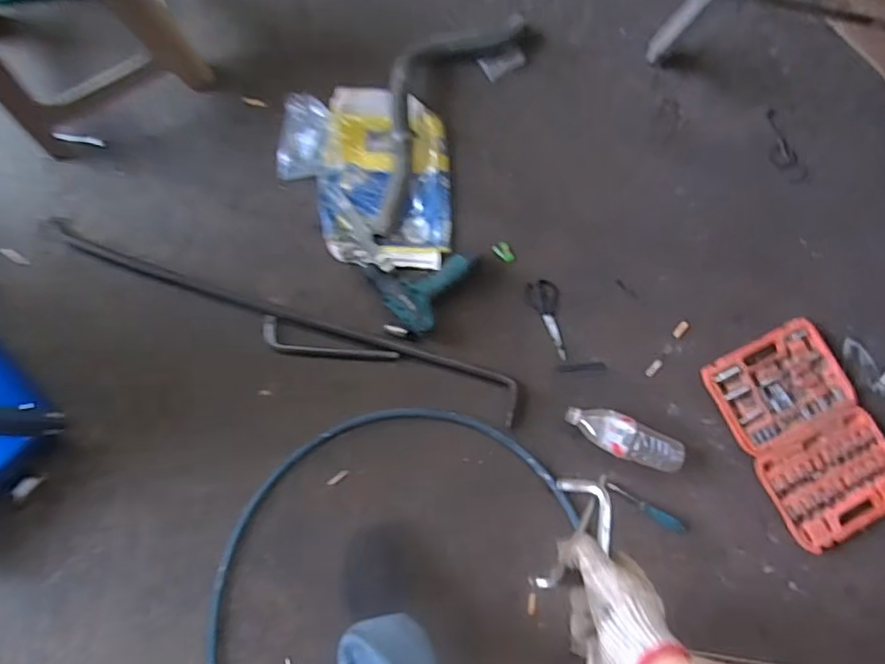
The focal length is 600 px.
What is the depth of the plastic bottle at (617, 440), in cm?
111.5
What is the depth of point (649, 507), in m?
1.107
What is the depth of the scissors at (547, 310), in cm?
117.1
